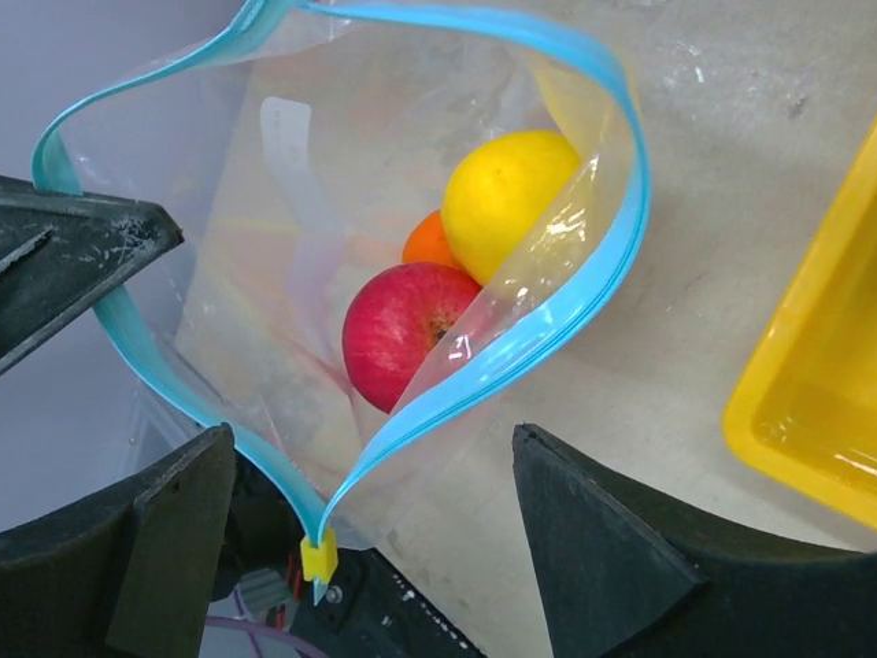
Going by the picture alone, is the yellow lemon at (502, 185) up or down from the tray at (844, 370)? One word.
up
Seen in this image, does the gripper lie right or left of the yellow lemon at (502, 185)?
left
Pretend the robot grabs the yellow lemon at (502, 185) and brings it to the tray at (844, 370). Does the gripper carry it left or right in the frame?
right
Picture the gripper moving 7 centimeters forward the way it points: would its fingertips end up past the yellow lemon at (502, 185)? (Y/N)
N
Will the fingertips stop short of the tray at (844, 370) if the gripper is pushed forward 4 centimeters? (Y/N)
Y
